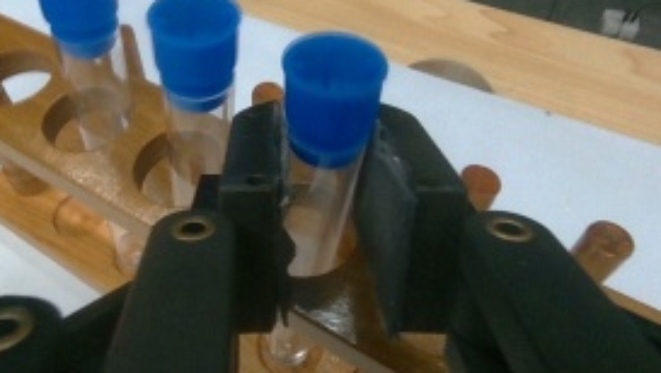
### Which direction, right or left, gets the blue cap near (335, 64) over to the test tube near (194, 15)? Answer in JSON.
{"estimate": "left"}

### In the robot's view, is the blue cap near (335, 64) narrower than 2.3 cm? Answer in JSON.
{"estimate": true}

